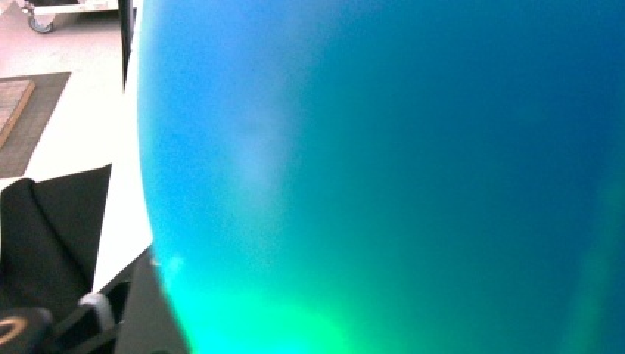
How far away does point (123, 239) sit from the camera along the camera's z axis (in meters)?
0.180

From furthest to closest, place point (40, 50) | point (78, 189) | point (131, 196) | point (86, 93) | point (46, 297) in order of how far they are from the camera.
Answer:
1. point (40, 50)
2. point (86, 93)
3. point (78, 189)
4. point (46, 297)
5. point (131, 196)

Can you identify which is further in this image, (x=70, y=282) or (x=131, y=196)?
(x=70, y=282)

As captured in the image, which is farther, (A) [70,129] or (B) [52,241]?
(A) [70,129]

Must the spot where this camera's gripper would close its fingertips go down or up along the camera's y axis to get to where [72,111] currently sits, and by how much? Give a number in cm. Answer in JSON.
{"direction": "up", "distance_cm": 29.0}

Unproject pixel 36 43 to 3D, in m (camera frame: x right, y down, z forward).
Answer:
(-1.518, -0.732, 1.753)

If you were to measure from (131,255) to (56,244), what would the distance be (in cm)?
16.1

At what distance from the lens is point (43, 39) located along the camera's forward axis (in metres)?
1.783

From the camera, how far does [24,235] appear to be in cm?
27.6

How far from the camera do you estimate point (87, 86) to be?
4.920ft

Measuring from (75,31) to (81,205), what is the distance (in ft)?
6.873

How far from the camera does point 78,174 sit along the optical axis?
336 mm

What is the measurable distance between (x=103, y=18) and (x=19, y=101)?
799mm

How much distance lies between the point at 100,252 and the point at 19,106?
1.737 meters

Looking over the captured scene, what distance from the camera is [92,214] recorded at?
29.8cm

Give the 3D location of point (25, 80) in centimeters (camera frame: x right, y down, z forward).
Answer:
(-137.1, -46.0, 152.5)

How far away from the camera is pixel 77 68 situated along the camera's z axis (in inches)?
62.51

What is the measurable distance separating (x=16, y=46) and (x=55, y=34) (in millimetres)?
190

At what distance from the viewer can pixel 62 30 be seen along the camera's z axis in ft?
6.048

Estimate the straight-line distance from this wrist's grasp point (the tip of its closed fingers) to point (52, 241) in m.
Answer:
0.291

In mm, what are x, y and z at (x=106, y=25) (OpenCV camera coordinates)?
(-1207, -886, 1870)

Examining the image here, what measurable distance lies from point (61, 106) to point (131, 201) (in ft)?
5.250

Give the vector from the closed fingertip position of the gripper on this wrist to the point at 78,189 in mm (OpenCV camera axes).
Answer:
(-241, 6, 204)

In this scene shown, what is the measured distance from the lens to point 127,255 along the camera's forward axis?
0.571ft

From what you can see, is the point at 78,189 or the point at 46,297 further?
the point at 78,189

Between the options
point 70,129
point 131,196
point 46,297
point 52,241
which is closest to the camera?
point 131,196
